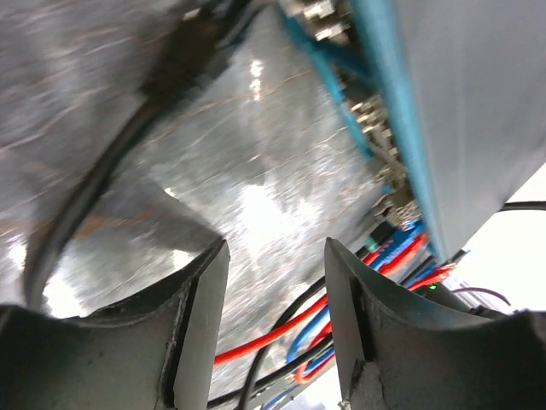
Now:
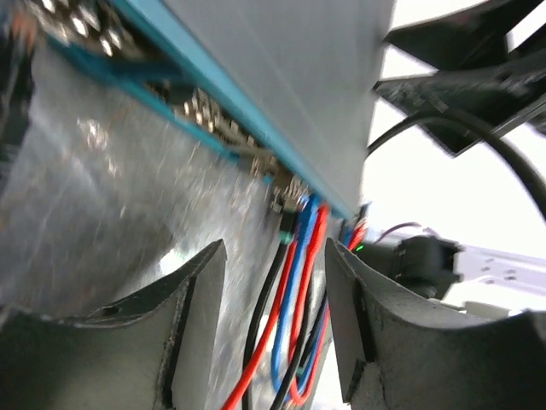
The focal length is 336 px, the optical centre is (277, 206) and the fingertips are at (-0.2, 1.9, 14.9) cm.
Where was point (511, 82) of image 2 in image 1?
out of view
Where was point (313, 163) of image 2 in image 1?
[439, 199]
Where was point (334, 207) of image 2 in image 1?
[433, 243]
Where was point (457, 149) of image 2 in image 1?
out of view
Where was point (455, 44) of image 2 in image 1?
out of view
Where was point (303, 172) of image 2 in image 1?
[424, 201]
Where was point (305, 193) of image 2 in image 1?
[414, 219]
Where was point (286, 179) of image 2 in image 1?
[405, 199]
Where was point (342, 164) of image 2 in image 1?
[467, 210]
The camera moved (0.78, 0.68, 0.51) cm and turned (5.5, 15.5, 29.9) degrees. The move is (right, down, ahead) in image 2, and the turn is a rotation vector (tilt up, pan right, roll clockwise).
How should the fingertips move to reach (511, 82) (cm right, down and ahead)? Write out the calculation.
In image 1: out of view, so can't triangulate
Depth by eye ≈ 20.4 cm
Right of the camera ≈ 14.4 cm
Down from the camera ≈ -7.7 cm
From the fingertips = (right, down, depth) - fingertips = (14.4, -7.7, 20.4) - (-0.2, 1.9, 14.9) = (14.6, -9.6, 5.5) cm
Between the fingers? no
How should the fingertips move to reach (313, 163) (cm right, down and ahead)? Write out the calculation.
In image 1: (439, 199)
Lens distortion: small
Corrected for the turn = (439, 199) rotated by (-5.5, -15.5, -29.9) degrees = (326, 178)
Parallax in y = 178 - 163 = 15 px
Pixels from centre = 178 - 206 = -28 px
Depth = (focal length * move down - pixels from centre * move ahead) / parallax = (336 * 0.68 - (-28) * 0.51) / 15 = (228.48 - (-14.28)) / 15 = 242.76 / 15 = 16.2 cm
Right of the camera = (x - centre x) * depth / focal length = (313 - 277) * 16.2 / 336 = 1.7 cm
Down from the camera = (y - centre y) * depth / focal length = (163 - 206) * 16.2 / 336 = -2.1 cm
From the fingertips = (right, down, depth) - fingertips = (1.7, -2.1, 16.2) - (-0.2, 1.9, 14.9) = (1.9, -4.0, 1.3) cm
Between the fingers? no
